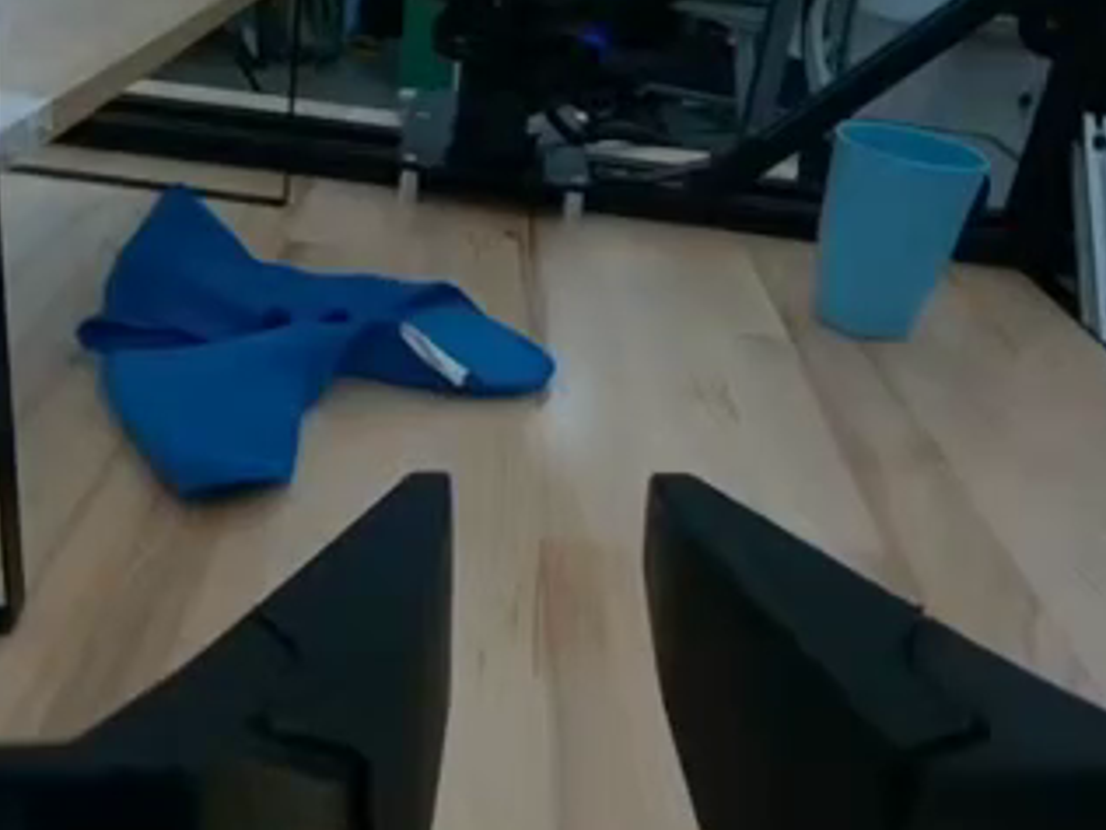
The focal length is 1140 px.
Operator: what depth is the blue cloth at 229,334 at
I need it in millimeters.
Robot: 494 millimeters
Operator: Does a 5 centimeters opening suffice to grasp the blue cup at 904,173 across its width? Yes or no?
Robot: no
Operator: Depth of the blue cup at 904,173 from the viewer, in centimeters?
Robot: 57.1 centimeters
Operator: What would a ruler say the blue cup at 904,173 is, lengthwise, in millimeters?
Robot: 119 millimeters
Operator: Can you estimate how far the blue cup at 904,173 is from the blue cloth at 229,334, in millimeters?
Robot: 344 millimeters
